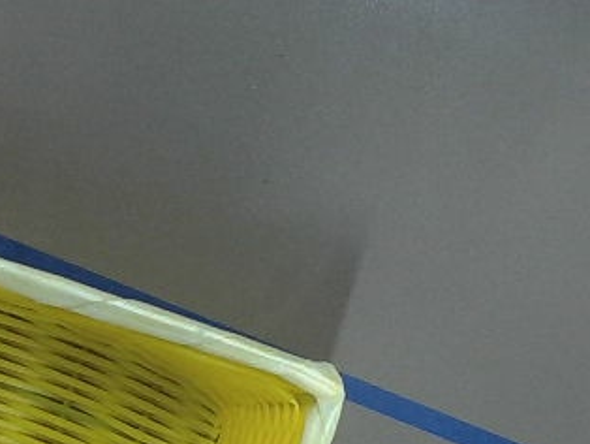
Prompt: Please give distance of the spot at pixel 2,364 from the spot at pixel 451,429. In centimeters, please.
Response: Close to 18.8 centimeters.

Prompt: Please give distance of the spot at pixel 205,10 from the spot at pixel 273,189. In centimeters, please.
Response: Close to 8.1 centimeters.

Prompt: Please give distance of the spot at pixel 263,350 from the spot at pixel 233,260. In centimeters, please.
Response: Close to 8.2 centimeters.

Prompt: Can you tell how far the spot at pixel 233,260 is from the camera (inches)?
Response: 14.6 inches.

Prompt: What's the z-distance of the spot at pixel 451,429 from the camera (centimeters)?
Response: Maybe 37.0 centimeters.

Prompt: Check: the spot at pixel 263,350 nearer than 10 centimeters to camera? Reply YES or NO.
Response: NO

